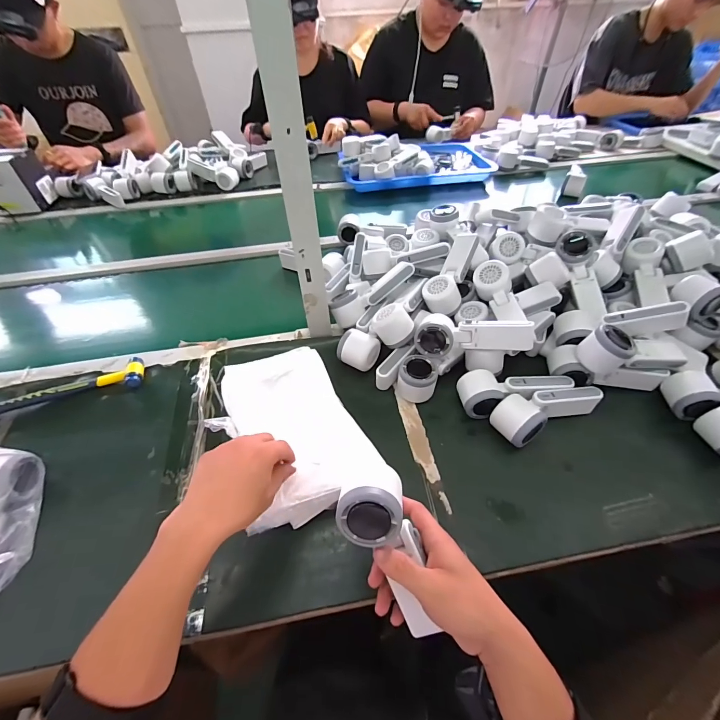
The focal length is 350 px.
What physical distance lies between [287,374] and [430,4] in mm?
1643

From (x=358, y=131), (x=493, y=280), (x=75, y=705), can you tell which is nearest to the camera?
(x=75, y=705)

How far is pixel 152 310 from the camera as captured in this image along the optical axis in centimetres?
247.3

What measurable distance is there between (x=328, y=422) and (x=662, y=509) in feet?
1.447

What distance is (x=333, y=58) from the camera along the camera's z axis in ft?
4.448

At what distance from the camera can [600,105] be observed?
1492mm

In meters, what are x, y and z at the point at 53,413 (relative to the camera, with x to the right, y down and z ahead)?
(-0.483, 0.085, 0.560)

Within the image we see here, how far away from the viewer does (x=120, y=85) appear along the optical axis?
4.253 feet

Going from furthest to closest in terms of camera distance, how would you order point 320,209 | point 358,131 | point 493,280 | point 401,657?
point 320,209, point 358,131, point 493,280, point 401,657

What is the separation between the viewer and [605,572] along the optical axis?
1128mm

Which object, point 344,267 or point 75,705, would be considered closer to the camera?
point 75,705

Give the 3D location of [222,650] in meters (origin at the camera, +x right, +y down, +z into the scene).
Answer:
(-0.269, 0.567, 0.693)

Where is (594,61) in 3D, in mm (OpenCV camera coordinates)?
(961, -1225, 1454)

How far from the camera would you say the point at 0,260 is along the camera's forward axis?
1.288m

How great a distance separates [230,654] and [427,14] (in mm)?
2105

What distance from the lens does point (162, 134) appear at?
218.6 centimetres

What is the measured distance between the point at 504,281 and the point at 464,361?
14.9cm

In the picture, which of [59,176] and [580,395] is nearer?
[580,395]

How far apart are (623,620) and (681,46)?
7.018 feet

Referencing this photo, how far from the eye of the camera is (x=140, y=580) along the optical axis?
0.286m

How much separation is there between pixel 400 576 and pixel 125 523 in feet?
1.211

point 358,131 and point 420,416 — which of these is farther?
point 358,131

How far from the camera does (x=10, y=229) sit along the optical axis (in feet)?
3.469
